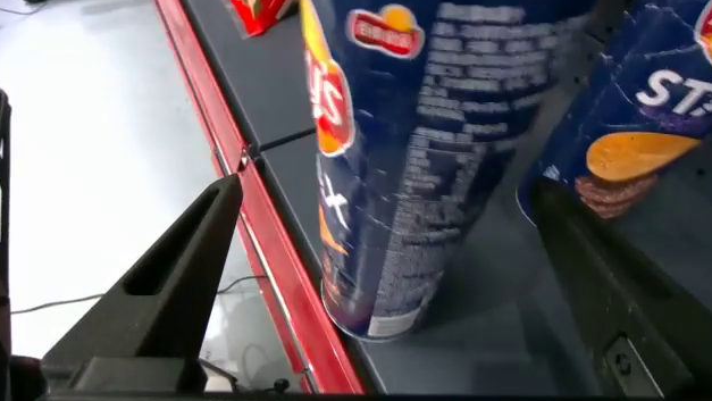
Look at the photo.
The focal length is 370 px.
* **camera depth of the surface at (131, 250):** 123 centimetres
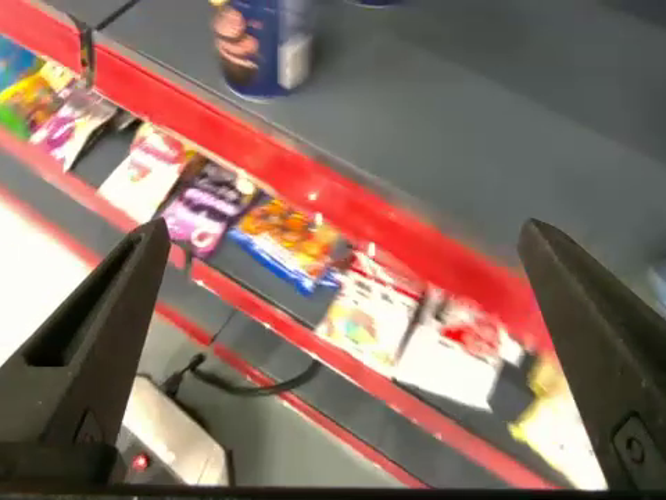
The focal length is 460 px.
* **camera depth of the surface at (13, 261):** 117 centimetres
